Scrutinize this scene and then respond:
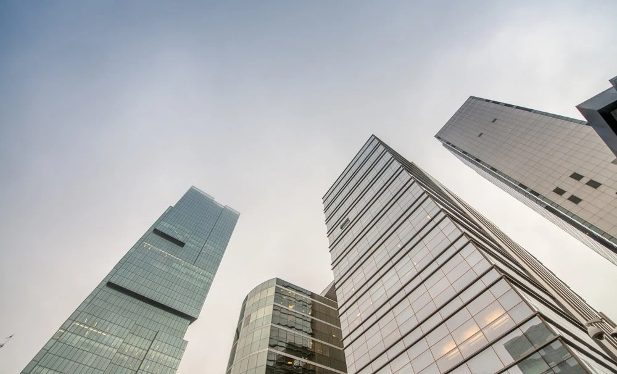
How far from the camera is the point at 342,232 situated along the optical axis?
5350 cm

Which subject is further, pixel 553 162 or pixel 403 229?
pixel 553 162

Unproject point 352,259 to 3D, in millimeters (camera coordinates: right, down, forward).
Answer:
(6852, 11261, 45438)

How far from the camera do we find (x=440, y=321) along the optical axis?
2564 centimetres

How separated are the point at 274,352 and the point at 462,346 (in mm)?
27082

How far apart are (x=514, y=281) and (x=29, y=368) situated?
115692 millimetres

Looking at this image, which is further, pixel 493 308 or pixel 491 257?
pixel 491 257

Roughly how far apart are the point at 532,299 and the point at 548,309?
119cm

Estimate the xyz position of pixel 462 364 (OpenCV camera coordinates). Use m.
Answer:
(11.46, 13.21, 21.78)

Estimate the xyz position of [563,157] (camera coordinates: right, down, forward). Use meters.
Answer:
(39.55, -4.64, 45.34)

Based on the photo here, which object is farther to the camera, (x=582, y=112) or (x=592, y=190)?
(x=592, y=190)

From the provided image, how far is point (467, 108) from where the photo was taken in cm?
7012

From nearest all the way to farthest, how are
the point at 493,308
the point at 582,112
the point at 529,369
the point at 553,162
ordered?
the point at 582,112 < the point at 529,369 < the point at 493,308 < the point at 553,162

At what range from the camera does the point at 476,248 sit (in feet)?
90.5

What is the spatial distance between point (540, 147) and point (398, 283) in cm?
3694

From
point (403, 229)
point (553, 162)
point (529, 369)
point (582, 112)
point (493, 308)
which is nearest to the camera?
point (582, 112)

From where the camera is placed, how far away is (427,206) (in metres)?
37.1

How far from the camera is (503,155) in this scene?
183 feet

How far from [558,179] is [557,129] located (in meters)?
8.58

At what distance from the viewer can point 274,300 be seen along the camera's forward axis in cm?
4941

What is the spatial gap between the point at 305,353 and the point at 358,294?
13.4 metres

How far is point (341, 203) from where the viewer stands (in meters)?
60.8

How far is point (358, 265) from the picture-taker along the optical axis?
4303 cm
